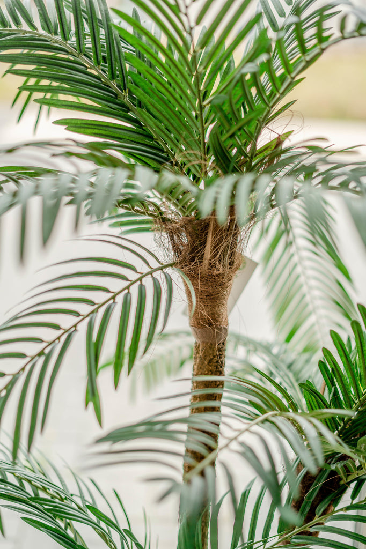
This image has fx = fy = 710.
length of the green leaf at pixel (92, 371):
0.130m
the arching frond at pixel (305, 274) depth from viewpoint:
1.302m
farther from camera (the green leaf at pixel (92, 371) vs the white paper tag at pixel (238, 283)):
the white paper tag
